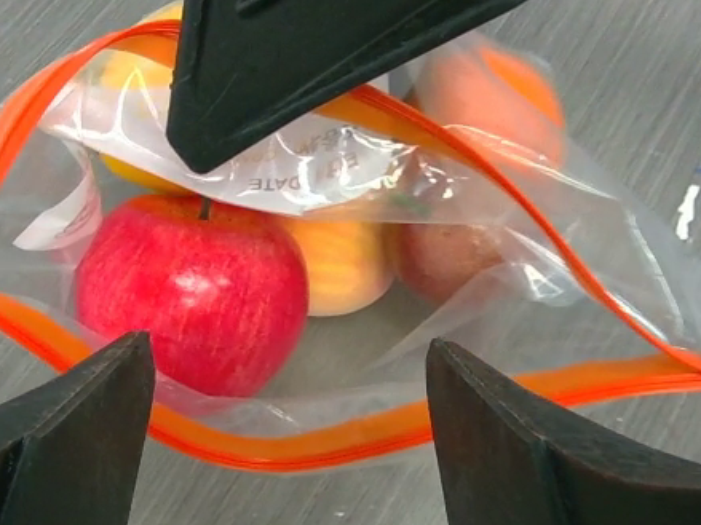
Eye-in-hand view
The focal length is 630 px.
(1) farther from camera: the spot at pixel (499, 414) than the red-orange zip strip at (313, 444)? Return JSON.
Solution: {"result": false}
(2) Quick one: depth of the red apple at (195, 291), in centimeters? Return JSON.
Solution: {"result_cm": 18}
(3) Depth of the spot at pixel (676, 232) from the viewer, in centimeters? Return JSON.
Solution: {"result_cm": 32}
(4) Tell me whether the spot at pixel (83, 355) is closer to the camera than the spot at pixel (348, 487). Return JSON.
Solution: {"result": true}
(5) Which has more distance from the camera: the spot at pixel (546, 42) or the spot at pixel (471, 195)? Return JSON.
Solution: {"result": "spot at pixel (546, 42)"}
